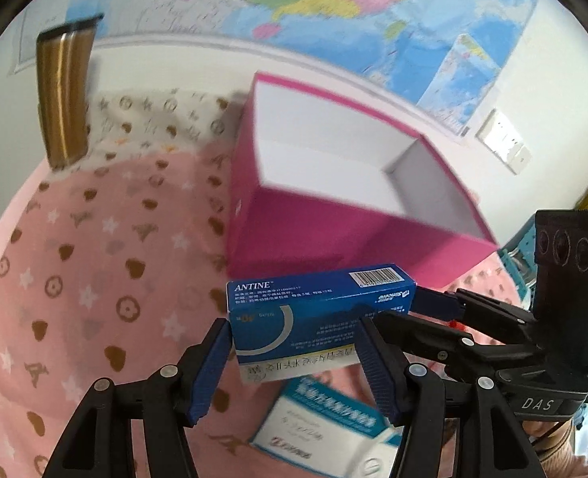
distance from the pink patterned cloth seen at (93, 258) to the point at (105, 117) is roughly 25 cm
Of the point at (459, 267) and the pink patterned cloth seen at (93, 258), the more distant from the viewpoint is the point at (459, 267).
The range from the camera to the point at (251, 431) is 13 cm.
In this image, the depth of the open pink storage box seen at (333, 225) is roughly 16 cm.
